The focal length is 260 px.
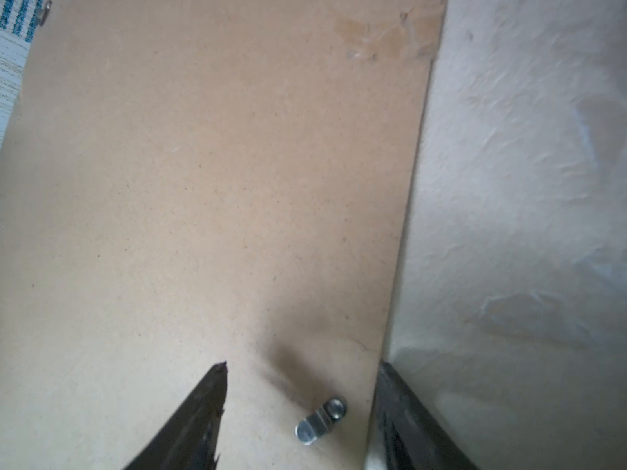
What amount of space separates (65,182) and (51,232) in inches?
1.52

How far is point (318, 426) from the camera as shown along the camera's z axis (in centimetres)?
10.3

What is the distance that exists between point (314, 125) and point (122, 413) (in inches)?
6.94

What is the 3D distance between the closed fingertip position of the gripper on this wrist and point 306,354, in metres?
0.02

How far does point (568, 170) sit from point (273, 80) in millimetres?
119

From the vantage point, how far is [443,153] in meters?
0.10

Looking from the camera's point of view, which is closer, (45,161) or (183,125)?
(183,125)

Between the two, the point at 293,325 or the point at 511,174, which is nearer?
the point at 511,174

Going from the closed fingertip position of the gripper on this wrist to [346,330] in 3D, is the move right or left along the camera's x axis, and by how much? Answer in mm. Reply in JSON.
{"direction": "right", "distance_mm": 19}

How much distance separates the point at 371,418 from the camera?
0.10 metres

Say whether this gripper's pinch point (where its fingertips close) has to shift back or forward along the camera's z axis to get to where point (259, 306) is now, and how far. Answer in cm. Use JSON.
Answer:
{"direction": "forward", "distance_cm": 2.6}

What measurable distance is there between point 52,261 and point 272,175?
19.6cm

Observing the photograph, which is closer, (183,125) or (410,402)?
(410,402)

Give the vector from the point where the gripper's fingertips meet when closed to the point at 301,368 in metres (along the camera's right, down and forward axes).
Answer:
(0.000, 0.004, 0.020)

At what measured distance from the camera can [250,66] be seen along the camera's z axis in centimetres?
13.5

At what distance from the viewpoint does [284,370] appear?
0.12 metres

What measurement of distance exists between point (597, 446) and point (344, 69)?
14.1 cm

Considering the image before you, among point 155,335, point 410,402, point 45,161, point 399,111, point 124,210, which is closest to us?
point 410,402

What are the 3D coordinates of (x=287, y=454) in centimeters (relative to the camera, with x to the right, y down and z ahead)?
(-1.2, 8.8, 11.3)

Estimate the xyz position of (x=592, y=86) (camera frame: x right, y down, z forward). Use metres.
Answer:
(0.082, -0.041, 0.082)

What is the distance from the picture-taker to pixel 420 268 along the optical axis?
0.323ft

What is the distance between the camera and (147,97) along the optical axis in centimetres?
16.5

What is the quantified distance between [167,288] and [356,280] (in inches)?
3.97

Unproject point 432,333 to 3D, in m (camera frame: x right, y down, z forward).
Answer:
(0.041, 0.032, 0.095)

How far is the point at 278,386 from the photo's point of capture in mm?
118

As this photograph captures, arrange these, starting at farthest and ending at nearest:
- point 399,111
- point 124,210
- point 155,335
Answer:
point 124,210, point 155,335, point 399,111

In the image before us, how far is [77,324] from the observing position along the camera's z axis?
167mm
